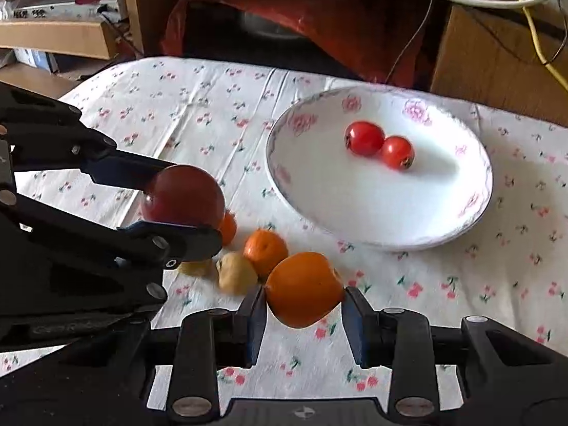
Tapping the cherry-print cloth at (x=545, y=266) on its right edge sends it which way, away from the centre or toward the centre of the image?
toward the centre
If the white plate at (x=348, y=194) and the small orange citrus at (x=303, y=289) were each packed in a box cut exactly to size, which box would the small orange citrus at (x=303, y=289) go into, the bigger box or the smaller box?
the smaller box
Would it be wrong to call the small orange citrus at (x=303, y=289) the larger one compared with the white plate at (x=348, y=194)?
yes
